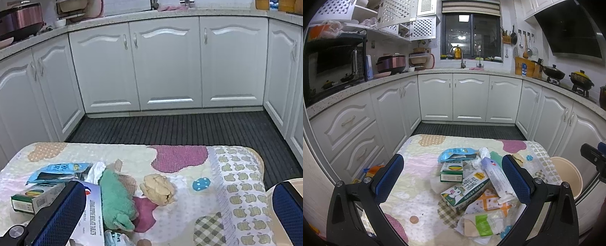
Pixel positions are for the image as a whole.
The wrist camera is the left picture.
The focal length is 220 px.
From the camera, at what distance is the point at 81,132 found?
1.585 m

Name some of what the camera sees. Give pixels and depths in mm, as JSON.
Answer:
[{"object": "green cloth", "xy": [116, 198], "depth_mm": 306}, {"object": "beige crumpled wad", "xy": [158, 189], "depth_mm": 326}]

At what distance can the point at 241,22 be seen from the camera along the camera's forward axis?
4.065 feet

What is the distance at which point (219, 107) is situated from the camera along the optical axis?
157.3 centimetres

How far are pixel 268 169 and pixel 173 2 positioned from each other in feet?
4.801

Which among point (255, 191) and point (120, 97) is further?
point (120, 97)

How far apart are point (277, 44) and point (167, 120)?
917 millimetres

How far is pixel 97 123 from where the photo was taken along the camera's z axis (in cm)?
167.2

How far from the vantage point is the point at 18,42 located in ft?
3.279

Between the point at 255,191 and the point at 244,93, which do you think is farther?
the point at 244,93

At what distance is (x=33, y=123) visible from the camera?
3.562 ft

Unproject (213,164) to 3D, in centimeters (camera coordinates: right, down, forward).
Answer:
(11.6, 7.9, 40.5)

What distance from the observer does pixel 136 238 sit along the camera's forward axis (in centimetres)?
29.3

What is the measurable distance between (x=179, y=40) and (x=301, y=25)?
788 mm

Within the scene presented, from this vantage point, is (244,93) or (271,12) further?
(244,93)

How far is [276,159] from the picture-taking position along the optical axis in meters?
1.070

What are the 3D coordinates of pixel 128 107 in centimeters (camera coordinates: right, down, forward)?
(-17.7, -11.8, 166.3)

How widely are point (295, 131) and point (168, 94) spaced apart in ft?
2.960
